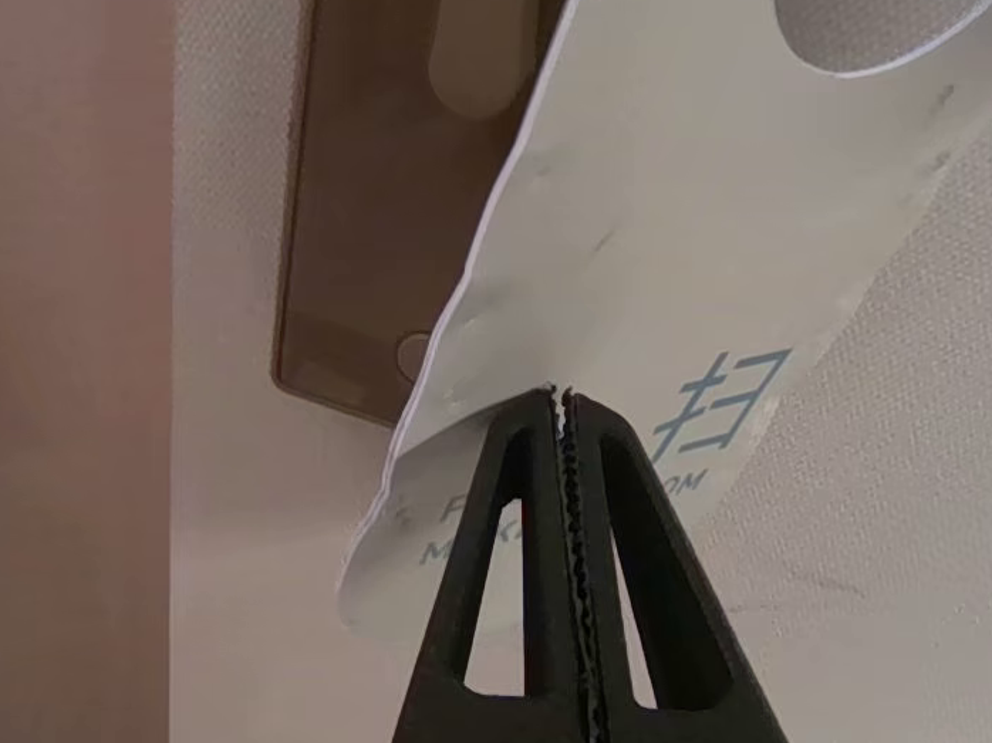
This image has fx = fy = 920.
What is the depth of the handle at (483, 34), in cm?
16.7
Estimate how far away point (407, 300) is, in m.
0.20
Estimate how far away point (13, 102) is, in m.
0.35
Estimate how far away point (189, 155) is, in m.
0.21
